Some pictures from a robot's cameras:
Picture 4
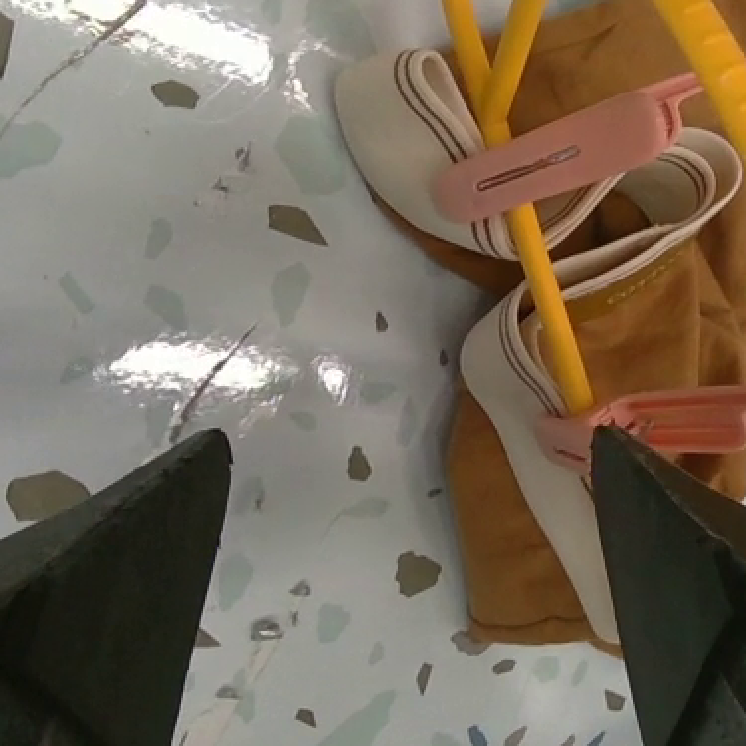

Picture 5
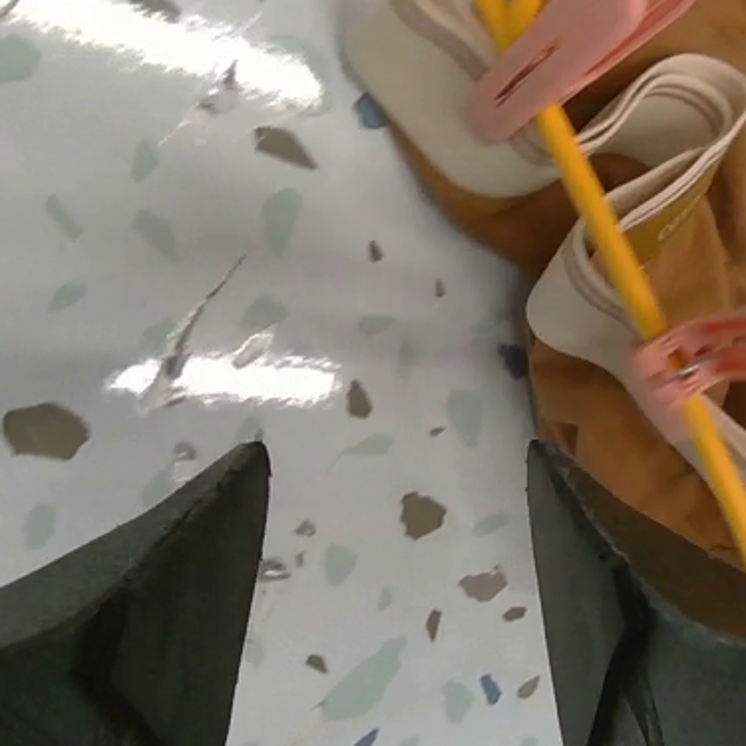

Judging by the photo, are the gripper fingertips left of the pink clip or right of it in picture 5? left
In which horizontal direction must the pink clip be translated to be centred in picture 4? left
